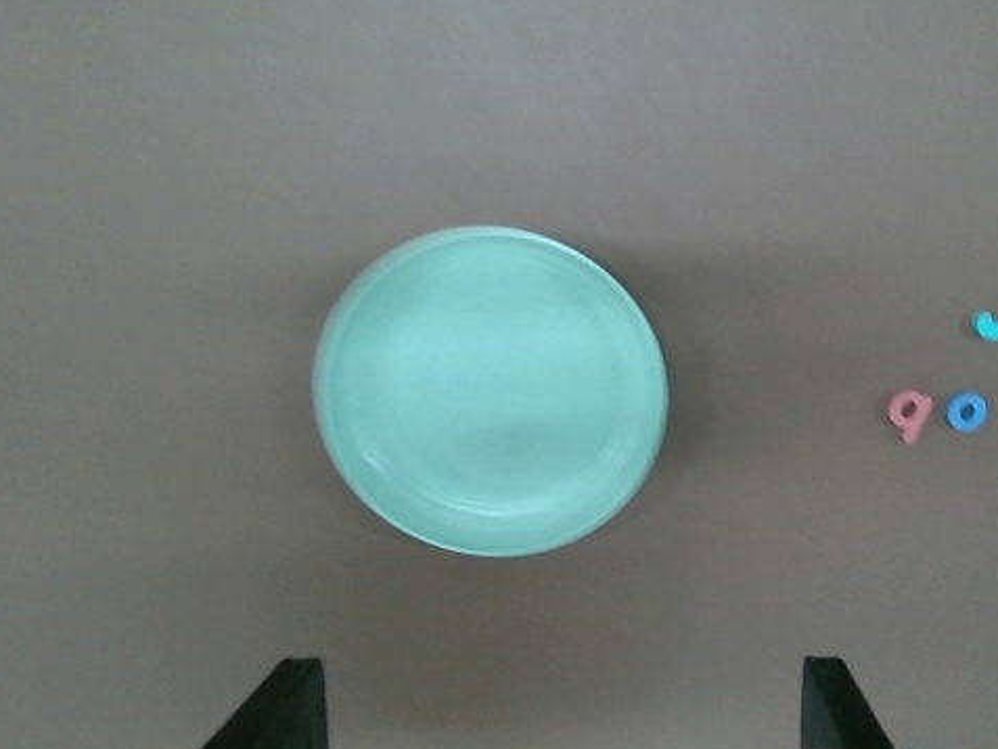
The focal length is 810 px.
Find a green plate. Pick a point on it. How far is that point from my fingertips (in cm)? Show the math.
Where the fingertips would meet: at (566, 675), depth ≈ 16.4 cm
Green plate: at (492, 371), depth ≈ 48.5 cm
Forward = object depth - fingertip depth = 48.5 - 16.4 = 32.1 cm
Right of the fingertips ≈ -6.4 cm
Down from the fingertips ≈ -6.1 cm
Distance = √(forward² + right² + down²) = √(32.1² + (-6.4)² + (-6.1)²) = 33.3 cm
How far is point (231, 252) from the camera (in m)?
0.458
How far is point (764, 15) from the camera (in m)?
0.444
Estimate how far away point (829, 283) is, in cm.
48.8
